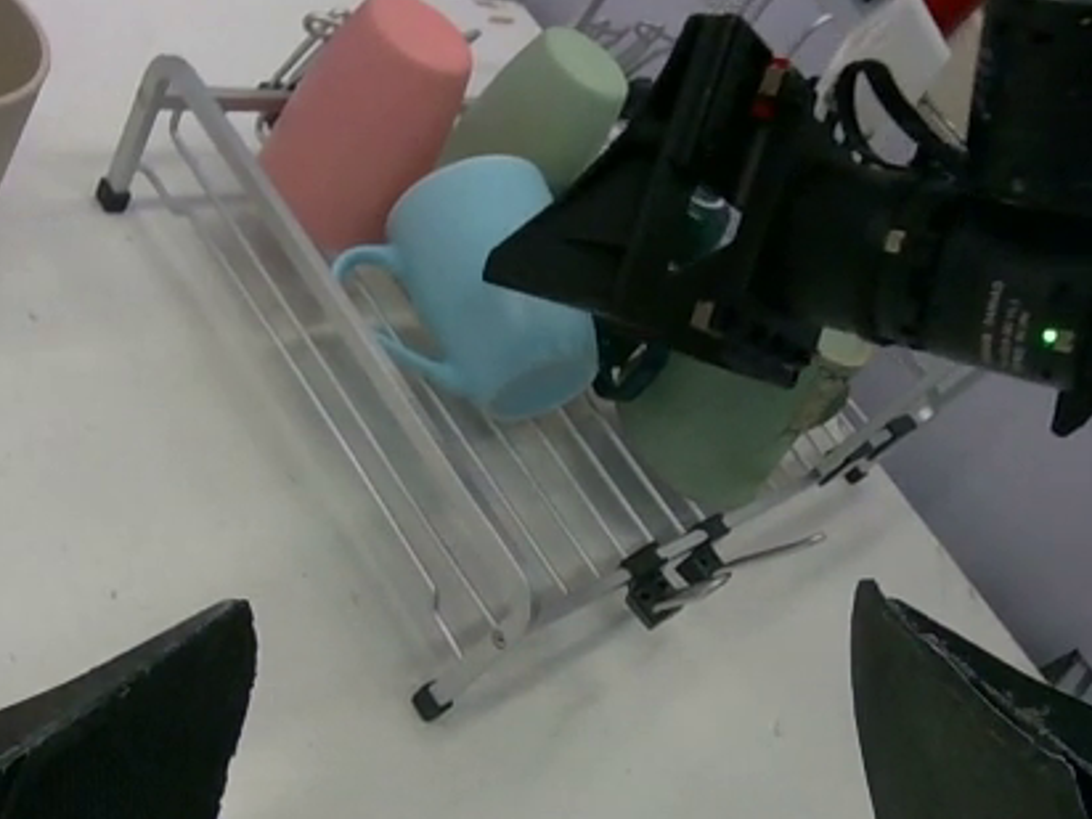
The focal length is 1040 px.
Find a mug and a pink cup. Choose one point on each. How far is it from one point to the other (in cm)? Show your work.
Mug: at (515, 348), depth ≈ 45.2 cm
Pink cup: at (361, 128), depth ≈ 46.4 cm
Gap in the image plane ≈ 12.3 cm
Depth gap = 46.4 - 45.2 = 1.2 cm
Total distance = √(gap in the image plane² + depth gap²) = √(12.3² + 1.2²) = 12.4 cm
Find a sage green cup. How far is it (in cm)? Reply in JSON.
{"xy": [709, 428], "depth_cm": 52.1}
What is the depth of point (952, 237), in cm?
31.9
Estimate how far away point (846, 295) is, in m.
0.344
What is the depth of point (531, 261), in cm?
37.2
